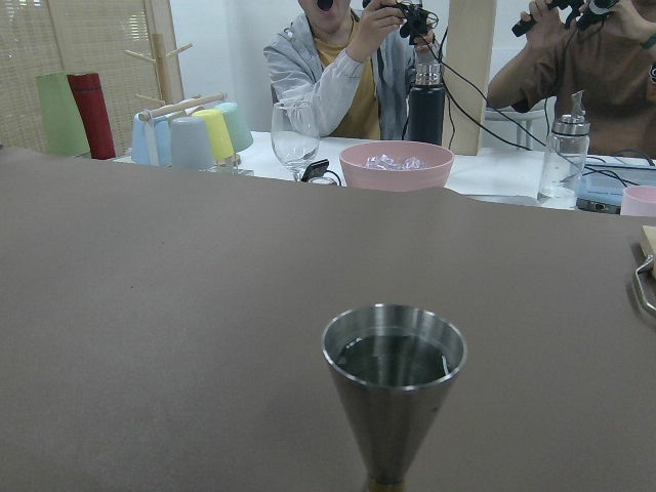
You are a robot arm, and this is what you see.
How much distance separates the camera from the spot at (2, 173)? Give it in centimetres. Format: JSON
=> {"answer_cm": 75.0}
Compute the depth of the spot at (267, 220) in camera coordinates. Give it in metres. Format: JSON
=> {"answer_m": 0.549}
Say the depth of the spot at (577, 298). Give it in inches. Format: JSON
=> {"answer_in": 15.2}
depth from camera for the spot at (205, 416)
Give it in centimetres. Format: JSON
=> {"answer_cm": 28.3}
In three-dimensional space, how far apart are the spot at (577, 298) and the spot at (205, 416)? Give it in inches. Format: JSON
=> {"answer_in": 11.8}
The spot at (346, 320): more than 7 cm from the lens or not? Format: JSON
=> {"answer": true}
